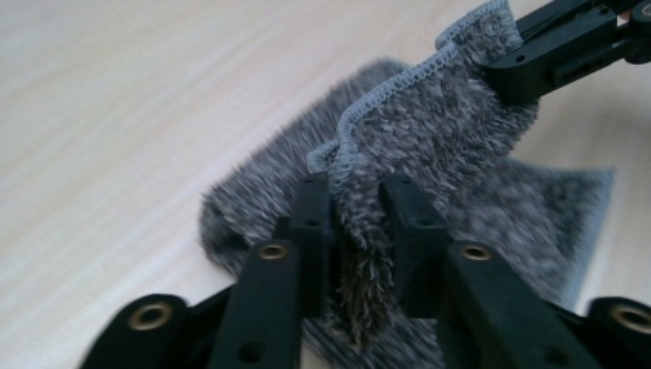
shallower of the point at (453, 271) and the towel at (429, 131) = point at (453, 271)
